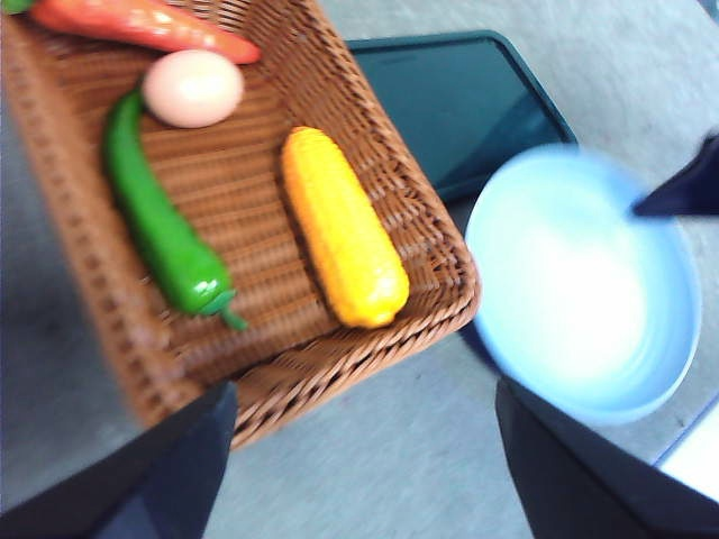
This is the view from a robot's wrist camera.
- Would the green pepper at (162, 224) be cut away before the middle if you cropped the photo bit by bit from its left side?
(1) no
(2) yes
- 2
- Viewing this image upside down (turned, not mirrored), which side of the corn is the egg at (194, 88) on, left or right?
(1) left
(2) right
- 2
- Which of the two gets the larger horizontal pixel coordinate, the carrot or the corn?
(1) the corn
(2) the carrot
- 1
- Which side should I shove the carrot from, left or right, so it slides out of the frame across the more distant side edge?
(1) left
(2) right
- 1
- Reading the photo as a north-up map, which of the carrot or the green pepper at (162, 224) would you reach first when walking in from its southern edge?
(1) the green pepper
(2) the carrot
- 1
